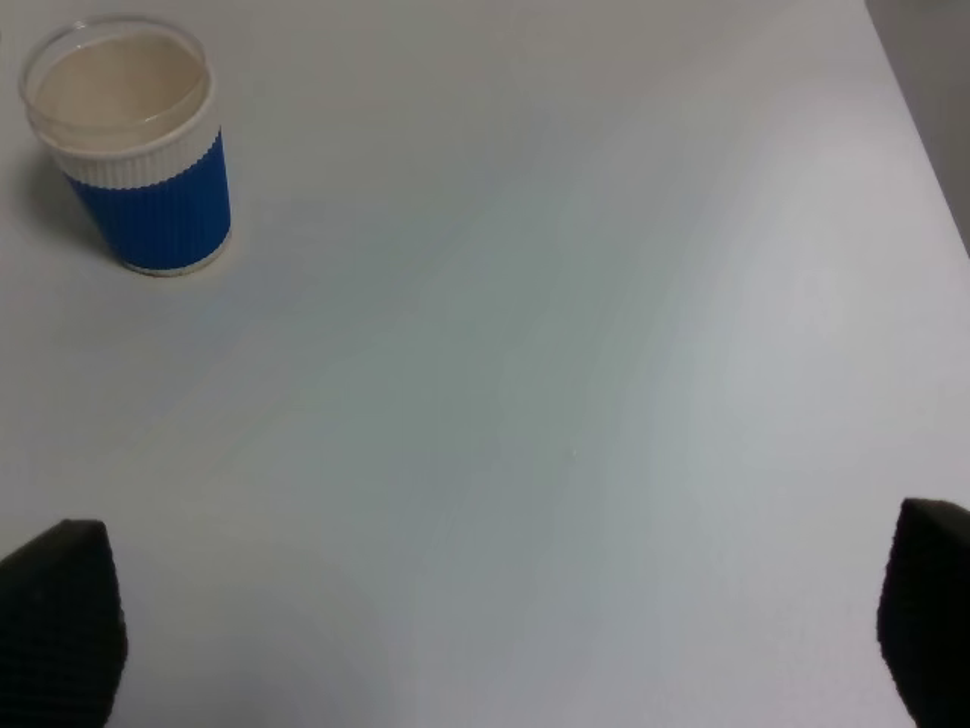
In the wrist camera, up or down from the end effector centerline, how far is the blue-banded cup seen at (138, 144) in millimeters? Nudge it 17 mm up.
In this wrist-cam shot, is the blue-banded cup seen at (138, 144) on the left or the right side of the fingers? I'm going with left.
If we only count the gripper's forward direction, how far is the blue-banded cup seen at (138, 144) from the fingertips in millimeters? Still 270 mm.
